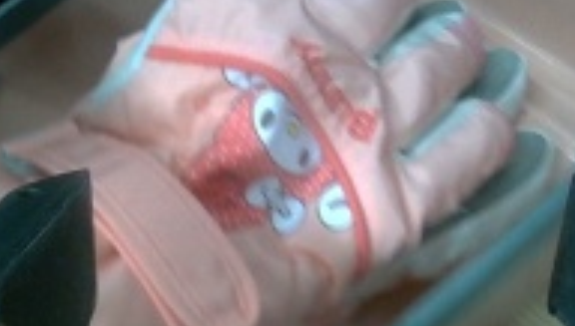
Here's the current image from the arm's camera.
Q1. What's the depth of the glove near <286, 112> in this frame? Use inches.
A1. 7 in.

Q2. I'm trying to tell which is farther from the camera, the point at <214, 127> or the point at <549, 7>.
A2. The point at <549, 7>.

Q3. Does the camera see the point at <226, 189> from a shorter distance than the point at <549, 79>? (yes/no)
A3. Yes.

